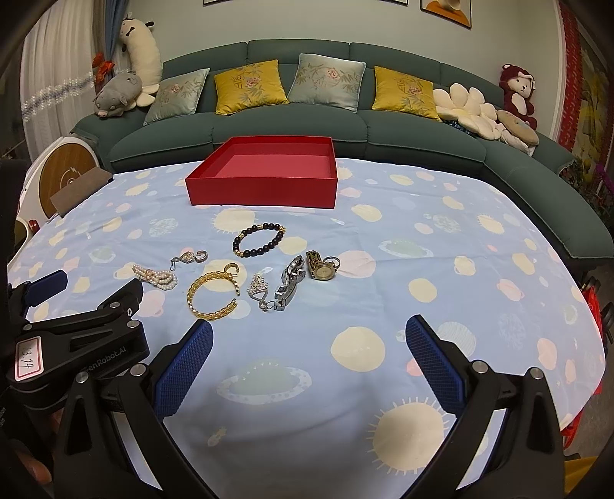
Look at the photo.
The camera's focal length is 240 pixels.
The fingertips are 7.7 centimeters off the table.
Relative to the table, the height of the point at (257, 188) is 3.1 centimeters.
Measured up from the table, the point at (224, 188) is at 3.1 centimeters.
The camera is 19.1 centimeters above the table.
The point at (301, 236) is 0.0 centimeters above the table.
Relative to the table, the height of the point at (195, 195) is 1.9 centimeters.
